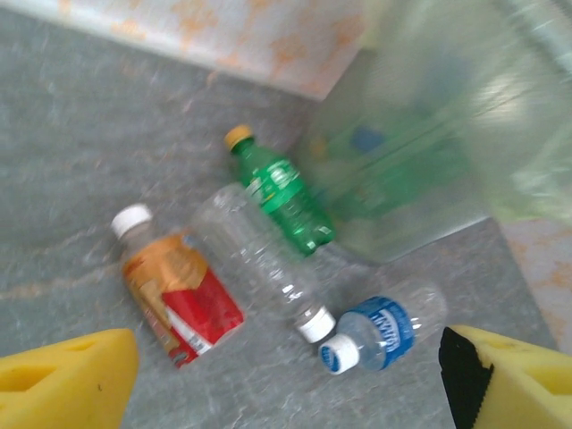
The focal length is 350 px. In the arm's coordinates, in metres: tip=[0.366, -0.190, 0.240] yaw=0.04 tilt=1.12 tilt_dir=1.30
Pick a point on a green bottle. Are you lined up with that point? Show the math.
Green bottle: pixel (282, 193)
Spot straight below the gripper: (131, 408)
Gap right in the image ≈ 0.095 m
Gap up in the image ≈ 0.192 m
Image right, in the arm's axes = (cos(yaw), sin(yaw)) = (cos(0.04), sin(0.04)) = (0.999, 0.040)
Image up, in the arm's axes = (-sin(yaw), cos(yaw)) = (-0.040, 0.999)
Move = gap right × image right + gap up × image up = 0.095 × (0.999, 0.040) + 0.192 × (-0.040, 0.999) = (0.087, 0.196) m
Target = tip + move = (0.366, -0.190) + (0.087, 0.196) = (0.453, 0.006) m
Length of the move = √(0.087² + 0.196²) = 0.214 m
Lined up (within 0.02 m)? 0.214 ≥ 0.02, so no
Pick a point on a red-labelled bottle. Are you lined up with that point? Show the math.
Red-labelled bottle: pixel (175, 290)
Spot straight below the gripper: (131, 408)
Gap right in the image ≈ 0.005 m
Gap up in the image ≈ 0.073 m
Image right, in the arm's axes = (cos(yaw), sin(yaw)) = (cos(0.04), sin(0.04)) = (0.999, 0.040)
Image up, in the arm's axes = (-sin(yaw), cos(yaw)) = (-0.040, 0.999)
Move = gap right × image right + gap up × image up = 0.005 × (0.999, 0.040) + 0.073 × (-0.040, 0.999) = (0.002, 0.073) m
Target = tip + move = (0.366, -0.190) + (0.002, 0.073) = (0.368, -0.117) m
Length of the move = √(0.002² + 0.073²) = 0.073 m
Lined up (within 0.02 m)? 0.073 ≥ 0.02, so no
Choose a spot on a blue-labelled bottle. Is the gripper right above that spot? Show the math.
Blue-labelled bottle: pixel (386, 327)
Spot straight below the gripper: (131, 408)
Gap right in the image ≈ 0.200 m
Gap up in the image ≈ 0.069 m
Image right, in the arm's axes = (cos(yaw), sin(yaw)) = (cos(0.04), sin(0.04)) = (0.999, 0.040)
Image up, in the arm's axes = (-sin(yaw), cos(yaw)) = (-0.040, 0.999)
Move = gap right × image right + gap up × image up = 0.200 × (0.999, 0.040) + 0.069 × (-0.040, 0.999) = (0.197, 0.077) m
Target = tip + move = (0.366, -0.190) + (0.197, 0.077) = (0.563, -0.113) m
Length of the move = √(0.197² + 0.077²) = 0.212 m
Lined up (within 0.02 m)? 0.212 ≥ 0.02, so no
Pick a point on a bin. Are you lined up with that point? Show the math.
Bin: pixel (420, 134)
Spot straight below the gripper: (131, 408)
Gap right in the image ≈ 0.144 m
Gap up in the image ≈ 0.183 m
Image right, in the arm's axes = (cos(yaw), sin(yaw)) = (cos(0.04), sin(0.04)) = (0.999, 0.040)
Image up, in the arm's axes = (-sin(yaw), cos(yaw)) = (-0.040, 0.999)
Move = gap right × image right + gap up × image up = 0.144 × (0.999, 0.040) + 0.183 × (-0.040, 0.999) = (0.137, 0.189) m
Target = tip + move = (0.366, -0.190) + (0.137, 0.189) = (0.503, -0.001) m
Length of the move = √(0.137² + 0.189²) = 0.233 m
Lined up (within 0.02 m)? 0.233 ≥ 0.02, so no
